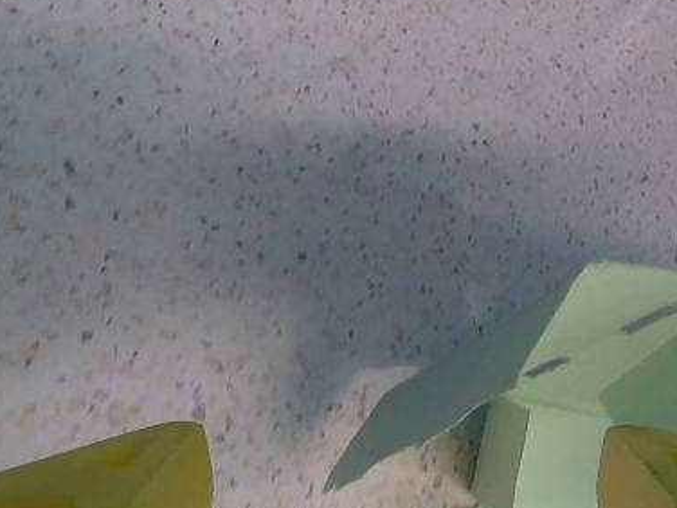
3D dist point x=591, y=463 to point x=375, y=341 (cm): 10
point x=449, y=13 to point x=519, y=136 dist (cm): 7
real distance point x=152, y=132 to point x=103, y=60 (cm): 3
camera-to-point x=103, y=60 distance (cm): 24
